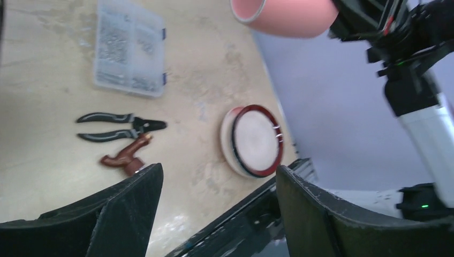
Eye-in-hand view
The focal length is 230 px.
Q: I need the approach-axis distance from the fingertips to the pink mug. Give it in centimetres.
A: approx. 15.0 cm
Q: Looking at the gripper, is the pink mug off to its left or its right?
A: right
